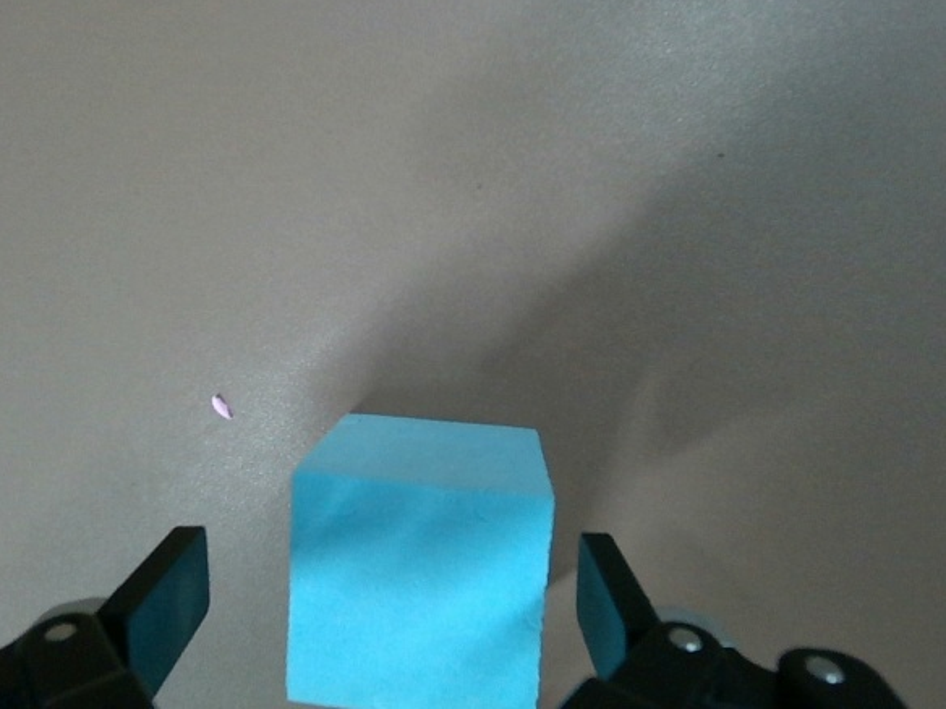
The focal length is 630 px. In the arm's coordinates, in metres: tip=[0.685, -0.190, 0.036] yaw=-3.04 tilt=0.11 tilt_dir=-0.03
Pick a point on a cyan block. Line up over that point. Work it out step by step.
Cyan block: at (417, 556)
Going straight down, the gripper lands at: (393, 564)
Error right in the picture ≈ 0.008 m
Error up in the picture ≈ 0.010 m
Picture right, in the arm's axes = (cos(yaw), sin(yaw)) = (cos(-3.04), sin(-3.04)) = (-0.995, -0.101)
Picture up, in the arm's axes = (-sin(yaw), cos(yaw)) = (0.101, -0.995)
Move = error right × picture right + error up × picture up = 0.008 × (-0.995, -0.101) + 0.010 × (0.101, -0.995) = (-0.007, -0.011) m
Goal = tip + move = (0.685, -0.190) + (-0.007, -0.011) = (0.678, -0.201) m
Length of the move = √((-0.007)² + (-0.011)²) = 0.013 m
Lined up before moving (within 0.02 m)? 0.013 < 0.02, so yes
